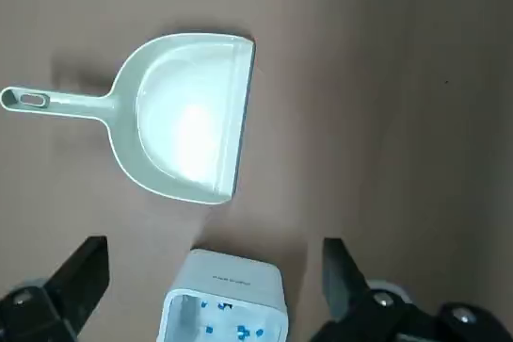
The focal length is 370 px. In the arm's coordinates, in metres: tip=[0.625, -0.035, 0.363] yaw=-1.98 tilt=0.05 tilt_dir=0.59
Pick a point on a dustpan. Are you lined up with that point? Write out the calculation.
Dustpan: at (189, 121)
Where the gripper would land: (246, 135)
Error right in the image ≈ -0.081 m
Error up in the image ≈ 0.021 m
Image right, in the arm's axes = (cos(yaw), sin(yaw)) = (cos(-1.98), sin(-1.98)) = (-0.398, -0.917)
Image up, in the arm's axes = (-sin(yaw), cos(yaw)) = (0.917, -0.398)
Move = error right × image right + error up × image up = -0.081 × (-0.398, -0.917) + 0.021 × (0.917, -0.398) = (0.051, 0.066) m
Target = tip + move = (0.625, -0.035) + (0.051, 0.066) = (0.676, 0.031) m
Length of the move = √(0.051² + 0.066²) = 0.083 m
Lined up (within 0.02 m)? 0.083 ≥ 0.02, so no
